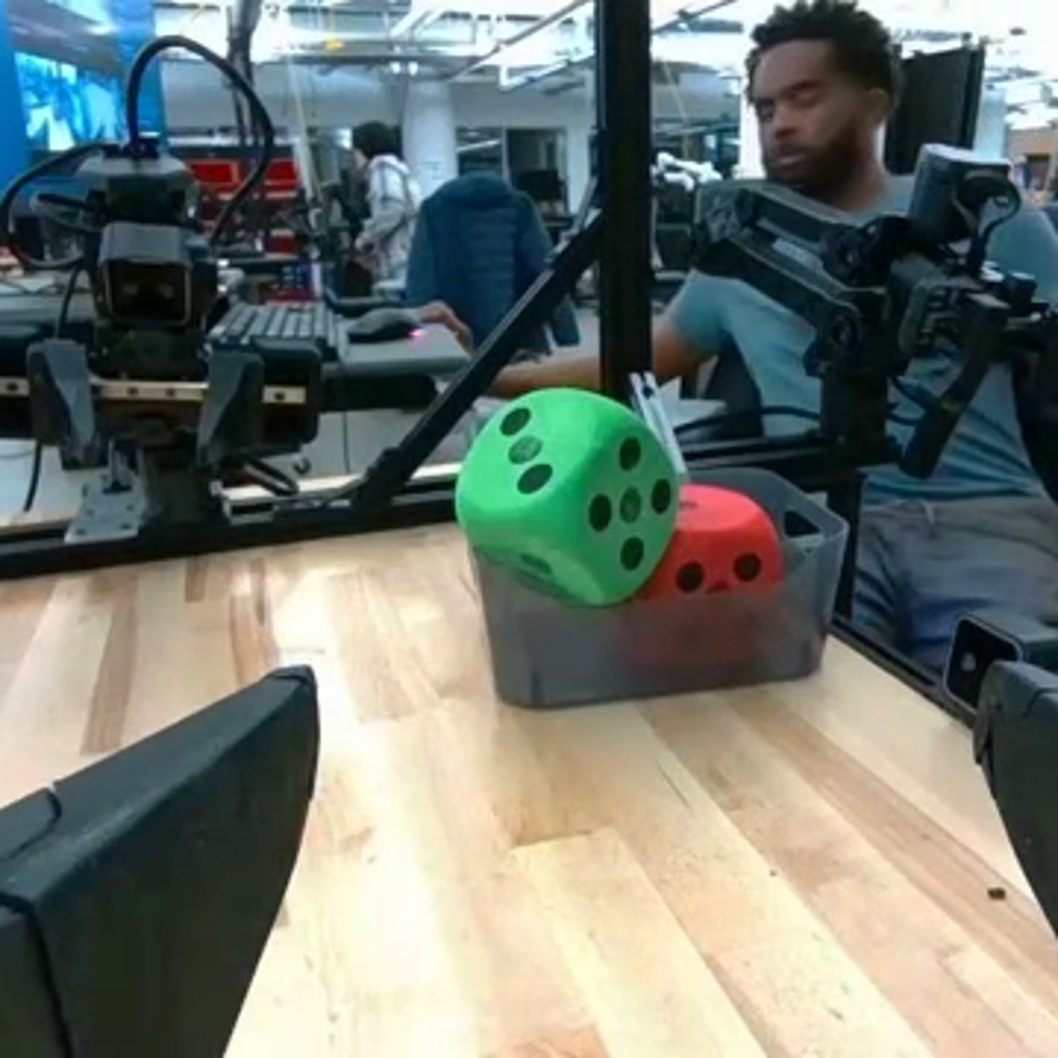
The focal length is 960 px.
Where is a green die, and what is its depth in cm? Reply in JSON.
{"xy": [565, 480], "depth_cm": 42.0}
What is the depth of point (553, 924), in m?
0.340
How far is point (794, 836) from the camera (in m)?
0.382
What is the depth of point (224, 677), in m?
0.528
